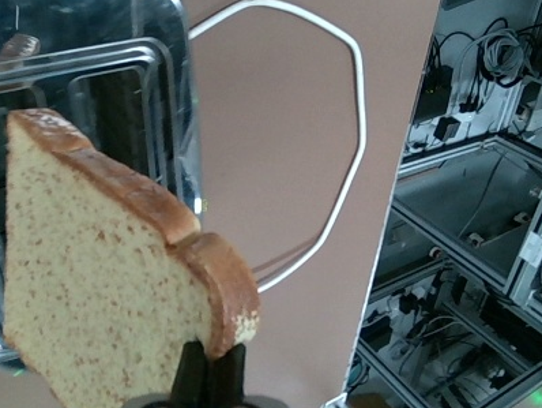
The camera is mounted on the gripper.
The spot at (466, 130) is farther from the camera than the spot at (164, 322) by 1799 mm.
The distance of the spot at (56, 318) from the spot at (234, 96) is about 361 mm.
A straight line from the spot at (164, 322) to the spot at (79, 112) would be 152 mm long.
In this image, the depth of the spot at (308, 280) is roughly 765 mm.
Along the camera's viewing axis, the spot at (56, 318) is 208 mm out.
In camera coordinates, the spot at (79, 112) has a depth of 267 mm.
